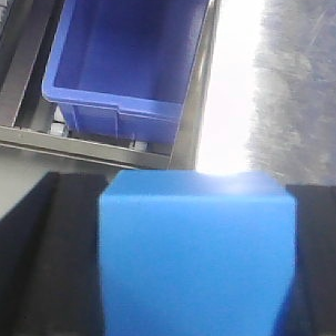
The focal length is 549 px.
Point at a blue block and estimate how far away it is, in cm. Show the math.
Pixel: (199, 281)
Opposite edges: (99, 280), (292, 282)
Apparent span = √((292 - 99)² + (282 - 280)²) = 193 px
Physical span ≈ 3.1 cm
Distance from the camera = focal length × physical span / apparent span = 549 × 3.1 / 193 = 8.8 cm
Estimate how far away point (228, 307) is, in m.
0.090
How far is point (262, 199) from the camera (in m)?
0.090
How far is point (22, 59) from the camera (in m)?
0.959
